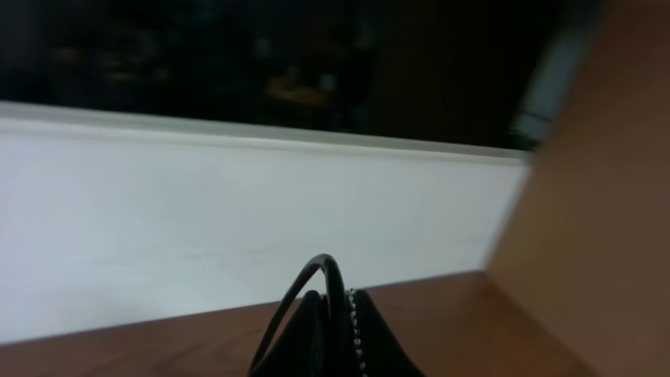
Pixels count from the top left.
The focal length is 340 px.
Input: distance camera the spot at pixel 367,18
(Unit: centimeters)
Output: It's roughly 67.5 cm from the lens.
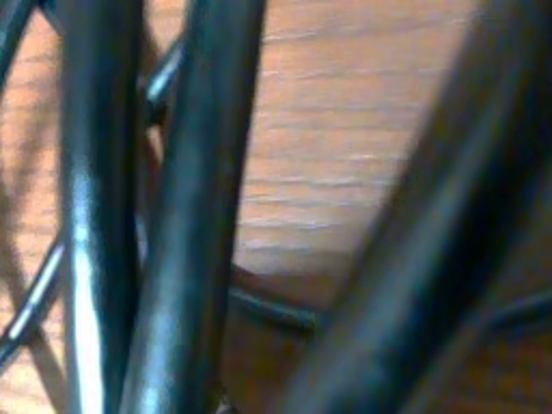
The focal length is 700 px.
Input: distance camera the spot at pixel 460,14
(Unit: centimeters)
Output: It's roughly 9.9 cm from the lens.
